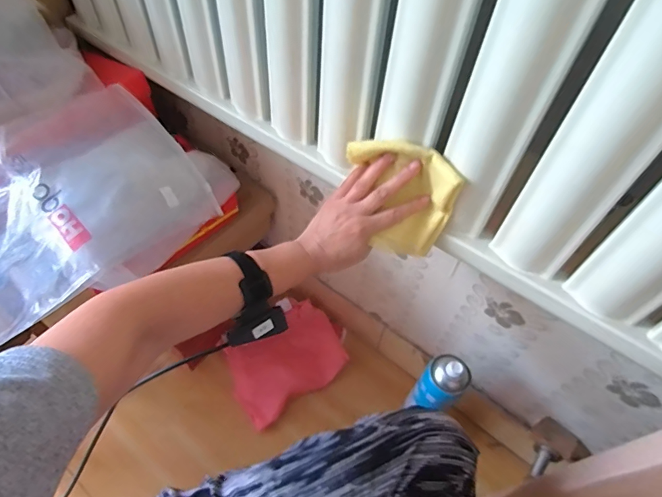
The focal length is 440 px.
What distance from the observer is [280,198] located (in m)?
0.864

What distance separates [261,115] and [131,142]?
0.714 ft

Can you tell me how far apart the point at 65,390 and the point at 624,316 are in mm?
494

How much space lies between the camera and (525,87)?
0.371 metres

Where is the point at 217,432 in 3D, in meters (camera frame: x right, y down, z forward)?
(-0.237, 0.382, 0.894)

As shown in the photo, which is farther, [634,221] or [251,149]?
[251,149]

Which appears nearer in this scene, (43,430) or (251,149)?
(43,430)

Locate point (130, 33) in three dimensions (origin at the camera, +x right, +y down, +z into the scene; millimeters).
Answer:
(-335, -359, 704)

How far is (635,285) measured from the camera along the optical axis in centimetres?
42.7

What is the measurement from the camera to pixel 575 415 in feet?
2.400

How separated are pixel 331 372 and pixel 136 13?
0.765 meters

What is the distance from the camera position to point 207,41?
0.598 metres

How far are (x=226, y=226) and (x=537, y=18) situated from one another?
0.600 meters

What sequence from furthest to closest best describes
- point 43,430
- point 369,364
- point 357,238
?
1. point 369,364
2. point 357,238
3. point 43,430

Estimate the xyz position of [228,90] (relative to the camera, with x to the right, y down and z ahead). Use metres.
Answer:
(-0.154, -0.236, 0.647)

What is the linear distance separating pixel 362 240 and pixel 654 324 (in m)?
0.293

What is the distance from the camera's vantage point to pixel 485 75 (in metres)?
0.390

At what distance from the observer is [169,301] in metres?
0.388

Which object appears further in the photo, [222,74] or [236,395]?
[236,395]

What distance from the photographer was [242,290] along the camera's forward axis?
1.468 ft

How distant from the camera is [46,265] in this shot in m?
0.537

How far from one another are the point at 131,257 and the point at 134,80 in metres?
0.364

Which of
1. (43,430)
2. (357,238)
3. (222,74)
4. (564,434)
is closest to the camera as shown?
(43,430)
